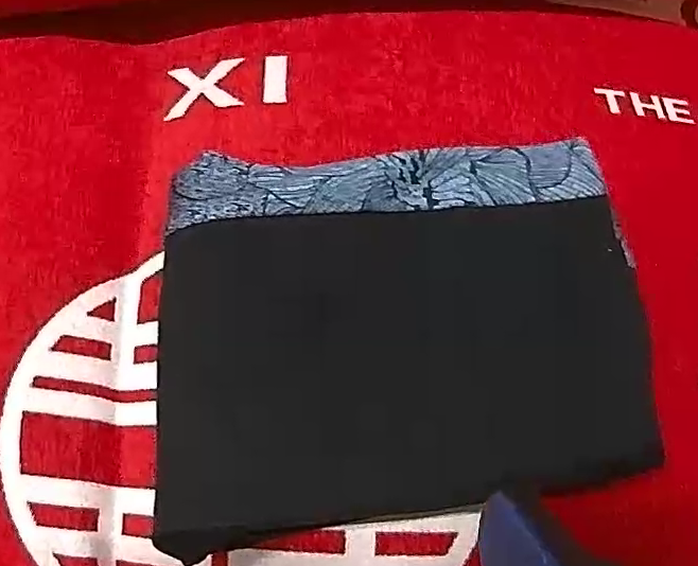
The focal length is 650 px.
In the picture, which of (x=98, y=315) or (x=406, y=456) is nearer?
(x=406, y=456)

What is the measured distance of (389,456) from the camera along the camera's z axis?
12.57 inches

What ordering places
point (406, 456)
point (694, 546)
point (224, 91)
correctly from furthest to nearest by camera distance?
point (224, 91)
point (694, 546)
point (406, 456)

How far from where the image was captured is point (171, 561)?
14.55 inches

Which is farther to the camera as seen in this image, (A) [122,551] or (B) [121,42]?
(B) [121,42]

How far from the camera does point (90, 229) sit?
17.48 inches

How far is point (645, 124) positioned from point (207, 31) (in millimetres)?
377

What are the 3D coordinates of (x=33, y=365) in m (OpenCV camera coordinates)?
(-0.204, 0.054, 0.390)

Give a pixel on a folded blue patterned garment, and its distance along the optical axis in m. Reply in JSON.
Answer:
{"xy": [379, 183], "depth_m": 0.362}

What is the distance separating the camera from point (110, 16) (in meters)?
0.505

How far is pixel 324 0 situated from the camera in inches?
20.74

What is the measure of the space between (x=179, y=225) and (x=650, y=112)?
1.323ft

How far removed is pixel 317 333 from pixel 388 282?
0.047 metres

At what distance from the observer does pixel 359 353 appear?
33.4 cm

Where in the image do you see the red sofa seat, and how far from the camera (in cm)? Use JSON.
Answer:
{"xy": [7, 231], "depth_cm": 42.1}

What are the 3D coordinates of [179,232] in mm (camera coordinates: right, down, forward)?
(-91, -28, 345)

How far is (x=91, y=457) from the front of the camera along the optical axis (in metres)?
0.387

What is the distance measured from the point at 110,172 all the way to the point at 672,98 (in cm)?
48.0

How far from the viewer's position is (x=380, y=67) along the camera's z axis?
496 mm
